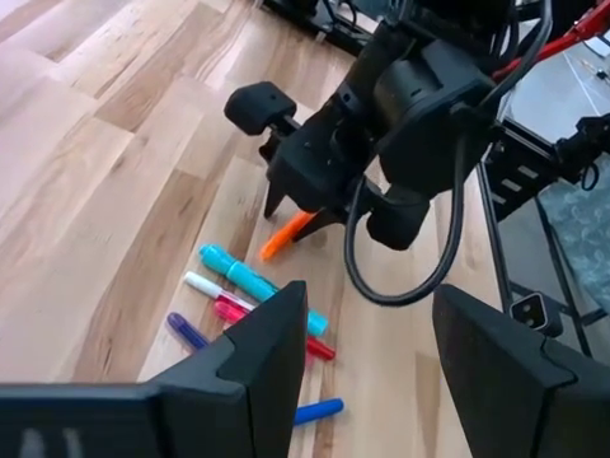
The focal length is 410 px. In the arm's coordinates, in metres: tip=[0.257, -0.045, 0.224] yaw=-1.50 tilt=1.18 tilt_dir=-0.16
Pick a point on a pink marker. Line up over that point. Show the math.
Pink marker: pixel (230, 305)
Going straight down, the gripper lands: below the image
Error right in the image ≈ 0.002 m
Error up in the image ≈ 0.123 m
Image right, in the arm's axes = (cos(yaw), sin(yaw)) = (cos(-1.50), sin(-1.50)) = (0.071, -0.997)
Image up, in the arm's axes = (-sin(yaw), cos(yaw)) = (0.997, 0.071)
Move = error right × image right + error up × image up = 0.002 × (0.071, -0.997) + 0.123 × (0.997, 0.071) = (0.123, 0.007) m
Goal = tip + move = (0.257, -0.045) + (0.123, 0.007) = (0.380, -0.038) m
Length of the move = √(0.123² + 0.007²) = 0.123 m
Lined up already (within 0.02 m)? 0.123 ≥ 0.02, so no
